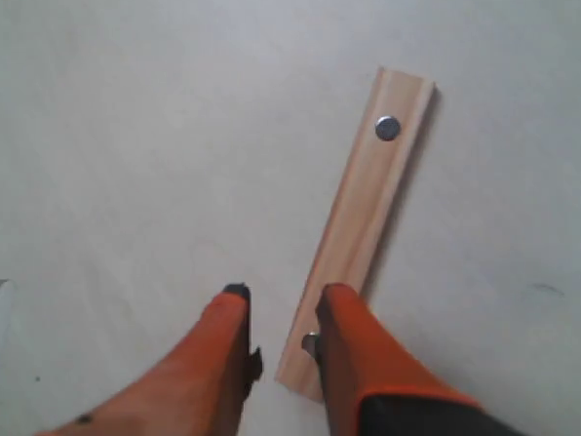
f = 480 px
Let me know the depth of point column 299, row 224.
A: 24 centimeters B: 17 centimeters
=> B
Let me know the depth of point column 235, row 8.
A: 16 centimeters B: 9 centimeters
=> A
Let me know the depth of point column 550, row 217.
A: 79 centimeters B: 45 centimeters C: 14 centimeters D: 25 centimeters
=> C
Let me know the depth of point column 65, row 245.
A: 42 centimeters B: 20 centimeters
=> B
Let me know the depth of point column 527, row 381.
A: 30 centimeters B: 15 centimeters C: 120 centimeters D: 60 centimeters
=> B
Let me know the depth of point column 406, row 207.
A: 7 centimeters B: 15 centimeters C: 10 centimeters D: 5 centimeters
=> B
